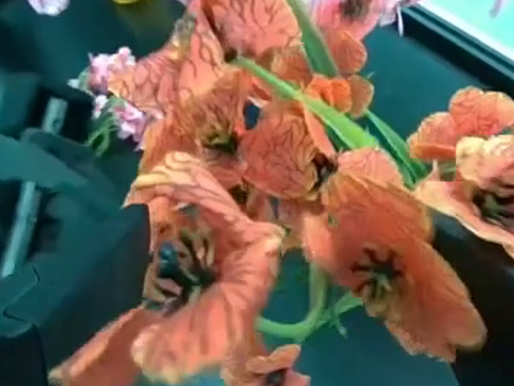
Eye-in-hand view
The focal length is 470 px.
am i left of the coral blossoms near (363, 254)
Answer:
yep
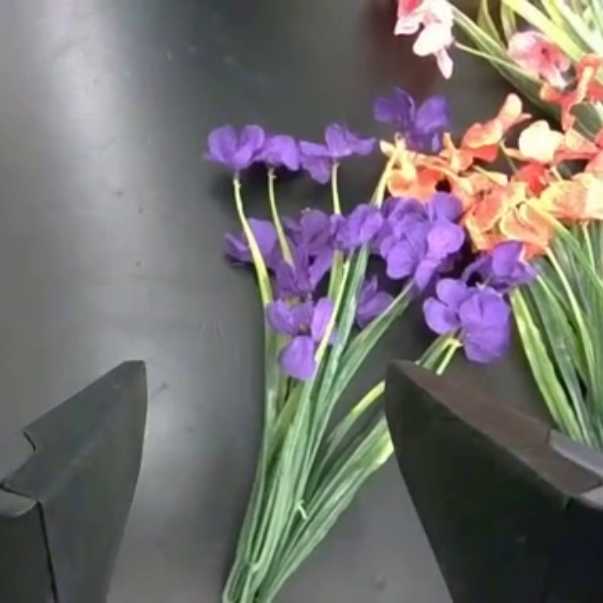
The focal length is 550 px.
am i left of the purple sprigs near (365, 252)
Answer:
yep
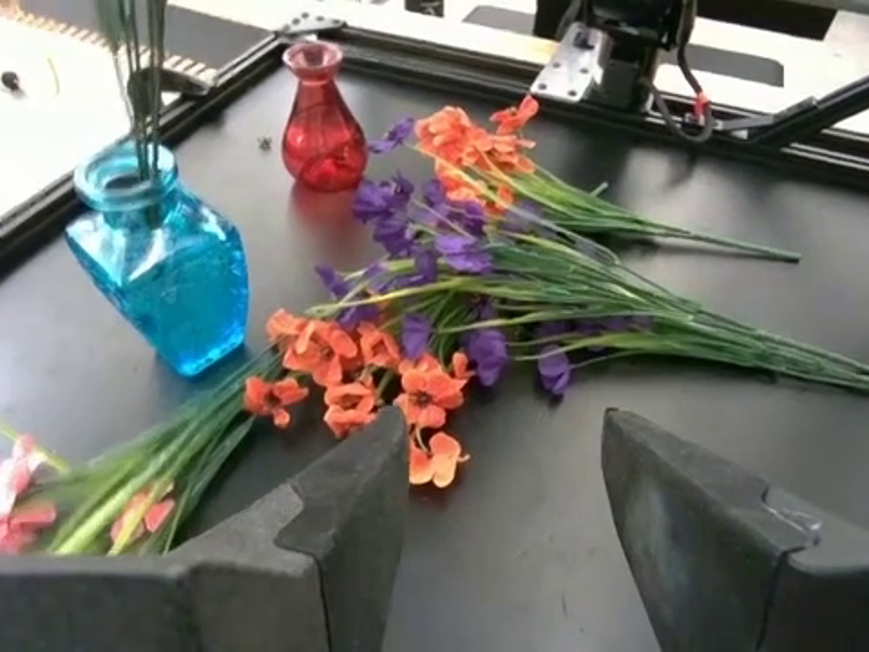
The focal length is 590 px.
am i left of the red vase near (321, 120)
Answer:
nope
